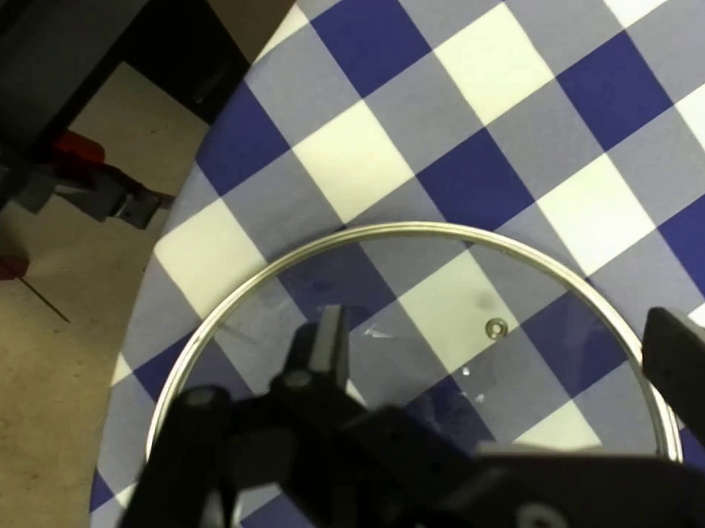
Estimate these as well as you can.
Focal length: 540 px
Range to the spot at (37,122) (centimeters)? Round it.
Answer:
25cm.
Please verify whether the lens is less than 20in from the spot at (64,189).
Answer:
Yes.
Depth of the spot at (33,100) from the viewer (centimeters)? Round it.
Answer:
25cm.
